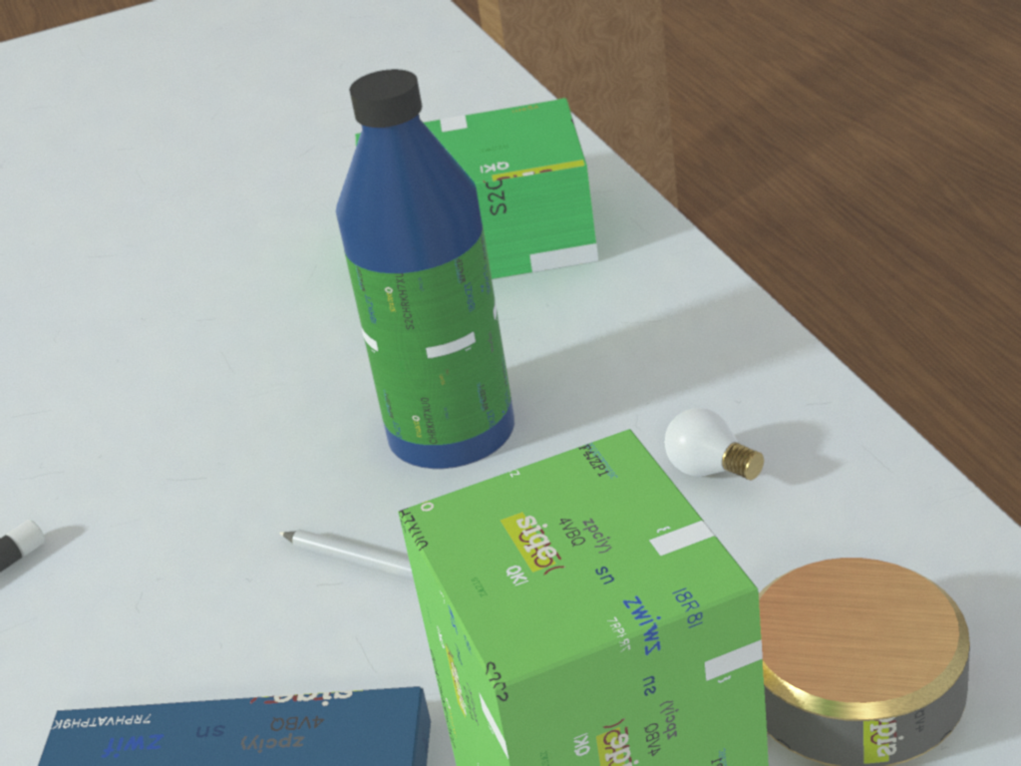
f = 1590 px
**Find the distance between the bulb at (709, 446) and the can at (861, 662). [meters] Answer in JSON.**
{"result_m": 0.157}

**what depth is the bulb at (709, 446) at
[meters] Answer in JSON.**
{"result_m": 0.720}

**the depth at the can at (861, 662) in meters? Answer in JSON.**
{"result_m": 0.589}

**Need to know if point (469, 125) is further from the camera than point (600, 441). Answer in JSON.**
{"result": true}

